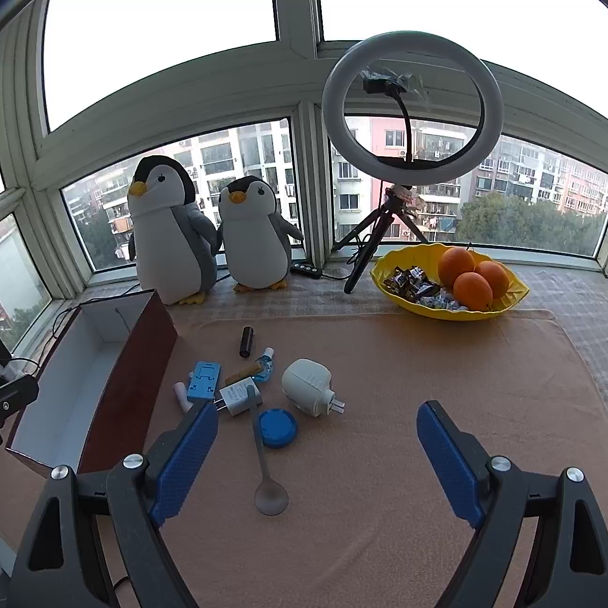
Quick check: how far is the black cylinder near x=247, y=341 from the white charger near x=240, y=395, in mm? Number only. 108
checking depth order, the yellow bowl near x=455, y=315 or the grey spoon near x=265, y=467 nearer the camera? grey spoon
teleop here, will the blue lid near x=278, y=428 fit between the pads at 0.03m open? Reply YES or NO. NO
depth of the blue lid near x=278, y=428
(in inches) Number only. 12.6
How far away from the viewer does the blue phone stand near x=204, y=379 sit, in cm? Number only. 38.0
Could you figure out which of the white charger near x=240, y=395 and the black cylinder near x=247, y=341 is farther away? black cylinder
